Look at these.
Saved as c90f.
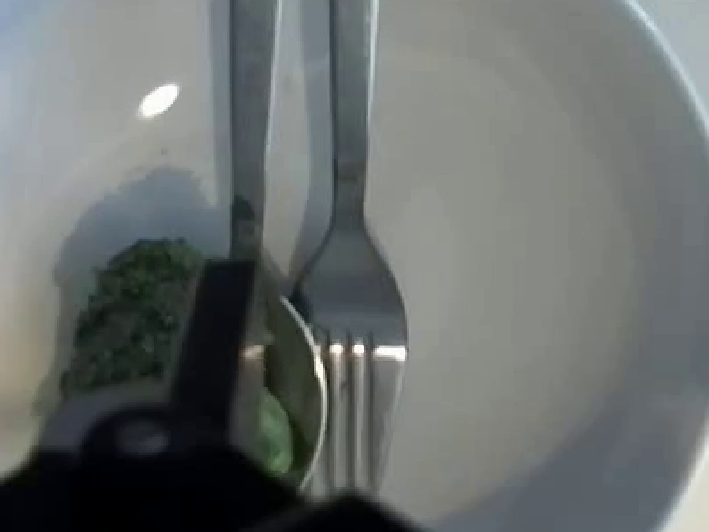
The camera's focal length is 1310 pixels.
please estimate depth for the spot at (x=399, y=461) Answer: 0.324 meters
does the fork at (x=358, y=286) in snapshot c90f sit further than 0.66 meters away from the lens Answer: nope
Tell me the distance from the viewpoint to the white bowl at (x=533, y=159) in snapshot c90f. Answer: 0.311 meters
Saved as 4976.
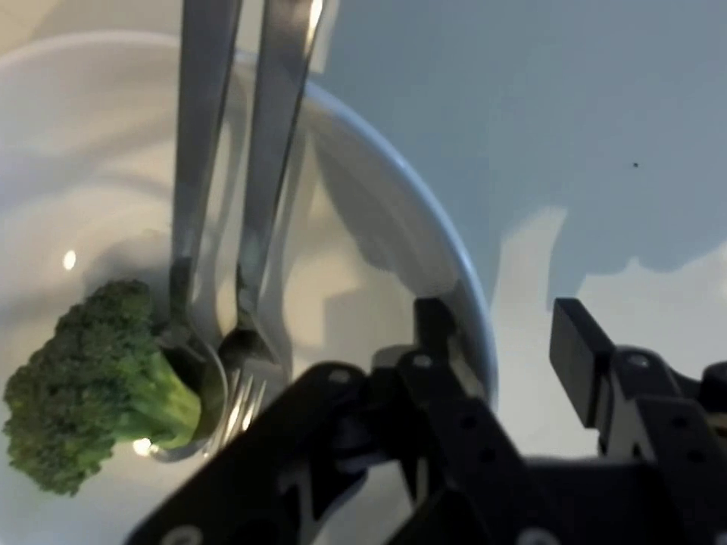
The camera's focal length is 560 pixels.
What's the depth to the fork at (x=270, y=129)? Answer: 0.138 meters
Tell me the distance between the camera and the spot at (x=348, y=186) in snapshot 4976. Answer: 0.184 meters
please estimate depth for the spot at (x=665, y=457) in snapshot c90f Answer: 0.304 meters
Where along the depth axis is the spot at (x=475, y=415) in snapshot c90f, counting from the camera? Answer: 0.322 meters
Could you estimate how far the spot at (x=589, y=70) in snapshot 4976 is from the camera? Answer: 0.168 meters
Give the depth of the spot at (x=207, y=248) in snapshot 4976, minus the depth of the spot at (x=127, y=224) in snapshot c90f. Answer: -0.107 meters
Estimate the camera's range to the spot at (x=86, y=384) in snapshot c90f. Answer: 0.279 meters
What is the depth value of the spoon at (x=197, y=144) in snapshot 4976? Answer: 0.135 meters
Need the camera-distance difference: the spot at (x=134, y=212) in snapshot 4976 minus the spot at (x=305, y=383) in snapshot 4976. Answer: 0.080 meters
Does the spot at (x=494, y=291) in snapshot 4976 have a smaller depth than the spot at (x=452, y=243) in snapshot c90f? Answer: yep
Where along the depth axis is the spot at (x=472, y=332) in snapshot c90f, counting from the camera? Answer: 0.319 meters
